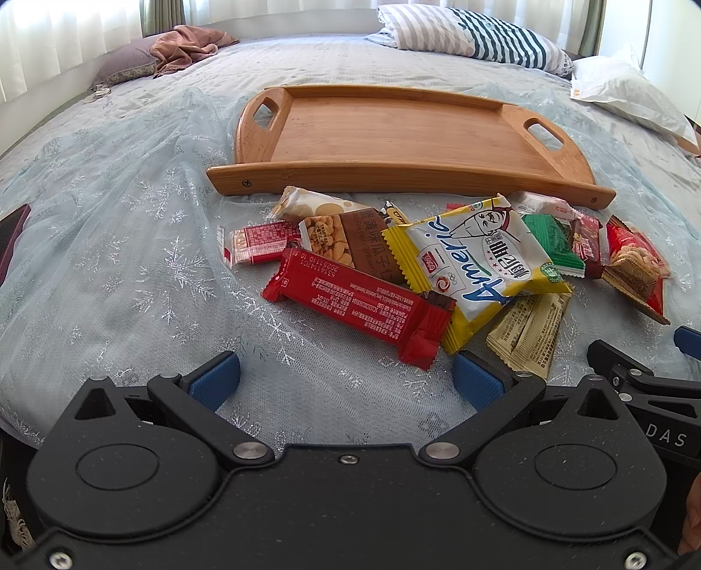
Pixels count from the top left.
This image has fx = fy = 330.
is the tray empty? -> yes, there's nothing on the tray.
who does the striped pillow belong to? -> can't tell from the photo
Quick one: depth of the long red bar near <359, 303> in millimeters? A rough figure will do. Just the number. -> 153
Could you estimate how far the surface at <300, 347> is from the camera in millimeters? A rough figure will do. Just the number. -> 144
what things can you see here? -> i can see a wooden tray, a bunch of snack packets, a sheer cloth with snowflakes on it, some pillows, a brown blanket, curtains and black gripper parts with blue pads.
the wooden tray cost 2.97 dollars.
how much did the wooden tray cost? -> the wooden tray cost 2.97 dollars.
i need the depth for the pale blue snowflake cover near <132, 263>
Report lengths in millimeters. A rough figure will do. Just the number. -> 186
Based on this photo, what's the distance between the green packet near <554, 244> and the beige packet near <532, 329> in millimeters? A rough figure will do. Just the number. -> 64
